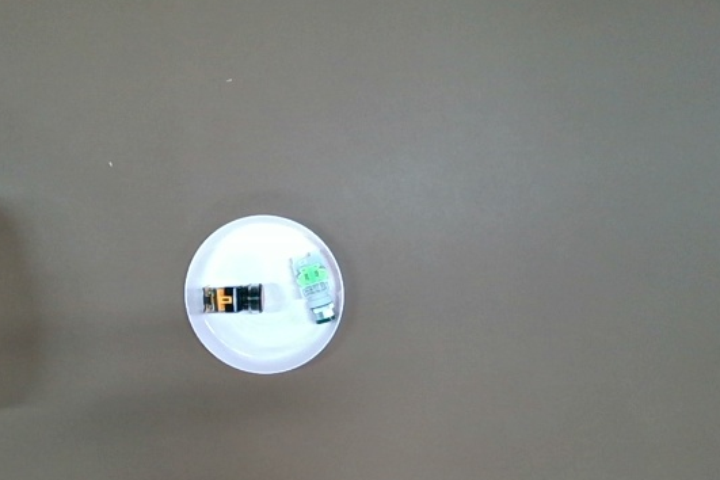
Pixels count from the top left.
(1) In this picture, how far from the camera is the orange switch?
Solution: 591 mm
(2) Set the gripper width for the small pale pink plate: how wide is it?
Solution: 186 mm
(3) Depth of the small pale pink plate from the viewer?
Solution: 629 mm
